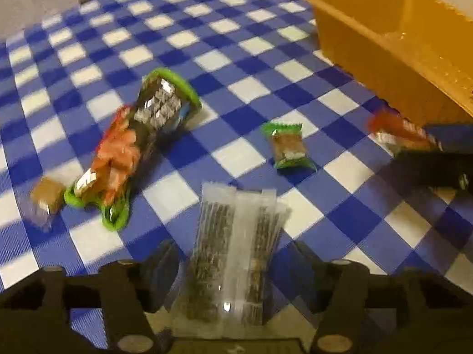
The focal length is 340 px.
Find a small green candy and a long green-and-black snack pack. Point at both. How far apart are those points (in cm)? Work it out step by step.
Small green candy: pixel (290, 145), depth ~ 22.4 cm
Long green-and-black snack pack: pixel (149, 132), depth ~ 20.9 cm
Offset across the image ~ 9.1 cm
Depth offset = 22.4 - 20.9 = 1.5 cm
Distance = sqrt(offset across the image**2 + depth offset**2) = sqrt(9.1**2 + 1.5**2) = 9.2 cm
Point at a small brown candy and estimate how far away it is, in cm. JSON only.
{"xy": [46, 195], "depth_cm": 19.6}
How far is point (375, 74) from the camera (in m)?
0.27
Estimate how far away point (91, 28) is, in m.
0.36
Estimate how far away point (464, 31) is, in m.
0.32
